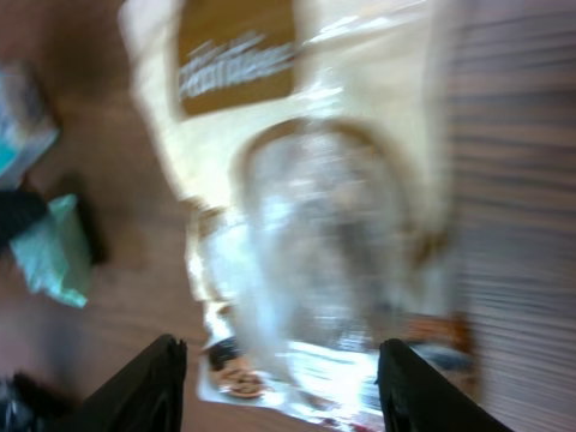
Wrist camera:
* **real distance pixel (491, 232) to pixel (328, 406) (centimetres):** 10.8
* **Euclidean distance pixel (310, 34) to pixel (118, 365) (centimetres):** 34.5
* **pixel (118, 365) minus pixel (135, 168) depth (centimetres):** 12.4
